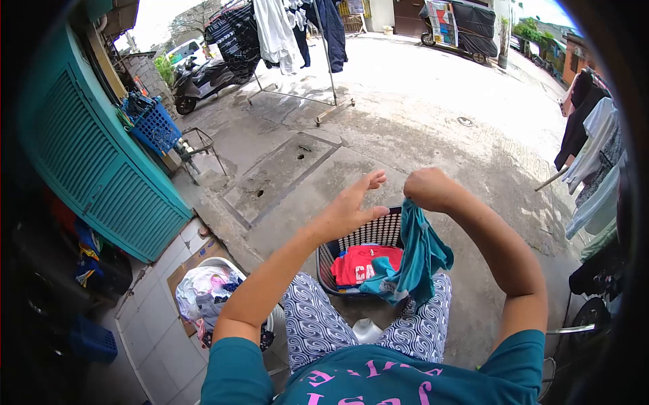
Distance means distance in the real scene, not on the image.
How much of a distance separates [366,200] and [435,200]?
1.084 meters

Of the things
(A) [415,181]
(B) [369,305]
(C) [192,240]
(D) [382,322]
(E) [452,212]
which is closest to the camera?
(E) [452,212]

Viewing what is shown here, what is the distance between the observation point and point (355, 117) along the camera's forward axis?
76.24 inches

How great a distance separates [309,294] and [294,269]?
0.290m

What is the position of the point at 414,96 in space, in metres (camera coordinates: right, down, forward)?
(1.188, -1.385, 2.039)

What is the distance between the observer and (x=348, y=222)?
11.70 inches

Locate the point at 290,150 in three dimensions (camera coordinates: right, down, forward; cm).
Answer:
(-22.2, -52.5, 175.3)

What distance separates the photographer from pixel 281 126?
209.9 centimetres

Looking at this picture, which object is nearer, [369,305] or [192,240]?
[369,305]

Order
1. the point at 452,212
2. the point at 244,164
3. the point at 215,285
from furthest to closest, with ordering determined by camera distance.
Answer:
1. the point at 244,164
2. the point at 215,285
3. the point at 452,212

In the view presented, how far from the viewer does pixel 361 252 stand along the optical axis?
0.935 meters

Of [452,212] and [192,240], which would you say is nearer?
[452,212]

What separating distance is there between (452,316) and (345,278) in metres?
0.610

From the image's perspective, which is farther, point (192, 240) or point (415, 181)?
point (192, 240)

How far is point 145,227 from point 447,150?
8.210 feet

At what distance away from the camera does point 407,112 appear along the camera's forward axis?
1.875m

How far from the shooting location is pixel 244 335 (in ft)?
0.815

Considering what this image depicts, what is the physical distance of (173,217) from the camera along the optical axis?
51.78 inches

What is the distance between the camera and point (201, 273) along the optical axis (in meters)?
0.739

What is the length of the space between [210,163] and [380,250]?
1.755m

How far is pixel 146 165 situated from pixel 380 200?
1.521 metres

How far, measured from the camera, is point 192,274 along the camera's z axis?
720mm

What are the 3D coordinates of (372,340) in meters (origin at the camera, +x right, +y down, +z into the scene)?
(0.162, 0.375, 0.504)
